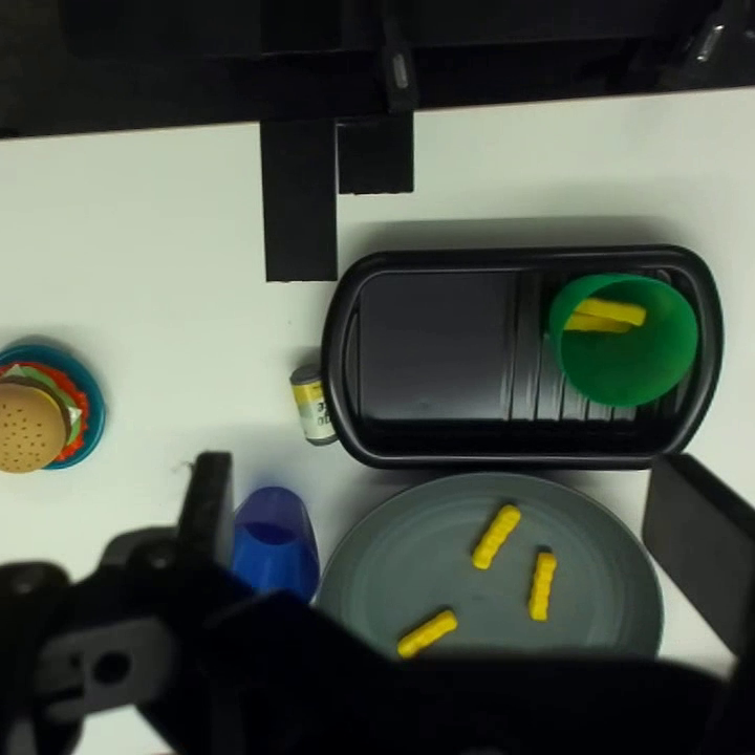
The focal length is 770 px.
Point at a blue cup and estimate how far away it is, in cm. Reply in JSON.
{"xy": [273, 564], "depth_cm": 51.8}
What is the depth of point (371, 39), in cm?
47.4
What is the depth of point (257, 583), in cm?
52.8
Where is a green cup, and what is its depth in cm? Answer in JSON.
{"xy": [623, 368], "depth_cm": 48.7}
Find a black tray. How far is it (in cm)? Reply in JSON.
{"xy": [450, 394], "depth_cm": 55.3}
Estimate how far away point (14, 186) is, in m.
0.541
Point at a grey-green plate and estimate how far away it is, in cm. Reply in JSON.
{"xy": [404, 575], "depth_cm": 60.2}
